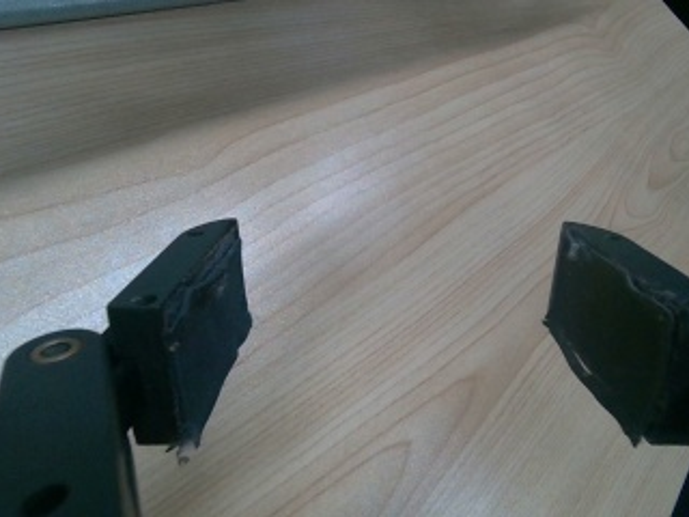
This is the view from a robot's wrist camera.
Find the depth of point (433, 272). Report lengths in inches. 7.6
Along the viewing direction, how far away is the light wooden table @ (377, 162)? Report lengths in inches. 8.2
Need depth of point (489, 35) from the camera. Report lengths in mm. 296
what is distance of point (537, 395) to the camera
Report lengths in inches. 7.4
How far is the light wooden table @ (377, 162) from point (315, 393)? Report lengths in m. 0.105
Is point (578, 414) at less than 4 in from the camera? no
